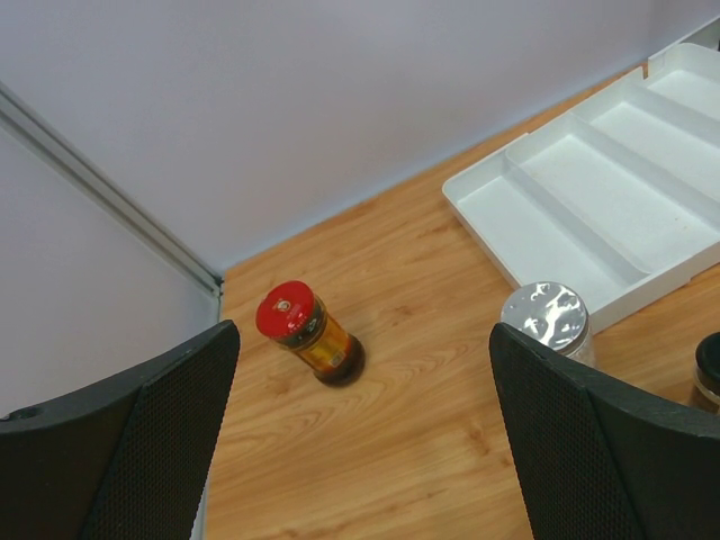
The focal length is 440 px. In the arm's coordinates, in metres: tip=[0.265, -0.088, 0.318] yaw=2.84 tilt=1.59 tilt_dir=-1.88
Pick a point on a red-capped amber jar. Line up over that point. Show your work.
Red-capped amber jar: at (294, 317)
Spot straight below the gripper: (532, 526)
Error right in the image ≈ -0.161 m
Error up in the image ≈ 0.169 m
Image right, in the arm's axes = (cos(yaw), sin(yaw)) = (cos(2.84), sin(2.84)) = (-0.955, 0.297)
Image up, in the arm's axes = (-sin(yaw), cos(yaw)) = (-0.297, -0.955)
Move = error right × image right + error up × image up = -0.161 × (-0.955, 0.297) + 0.169 × (-0.297, -0.955) = (0.104, -0.209) m
Goal = tip + move = (0.265, -0.088) + (0.104, -0.209) = (0.369, -0.297) m
Distance to move = √(0.104² + (-0.209)²) = 0.233 m
Lined up before moving (within 0.02 m)? 0.233 ≥ 0.02, so no
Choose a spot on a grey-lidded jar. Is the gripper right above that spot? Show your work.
Grey-lidded jar: at (546, 309)
Spot straight below the gripper: (532, 526)
Error right in the image ≈ 0.060 m
Error up in the image ≈ 0.097 m
Image right, in the arm's axes = (cos(yaw), sin(yaw)) = (cos(2.84), sin(2.84)) = (-0.955, 0.297)
Image up, in the arm's axes = (-sin(yaw), cos(yaw)) = (-0.297, -0.955)
Move = error right × image right + error up × image up = 0.060 × (-0.955, 0.297) + 0.097 × (-0.297, -0.955) = (-0.086, -0.075) m
Goal = tip + move = (0.265, -0.088) + (-0.086, -0.075) = (0.179, -0.163) m
Distance to move = √((-0.086)² + (-0.075)²) = 0.114 m
Lined up (within 0.02 m)? 0.114 ≥ 0.02, so no
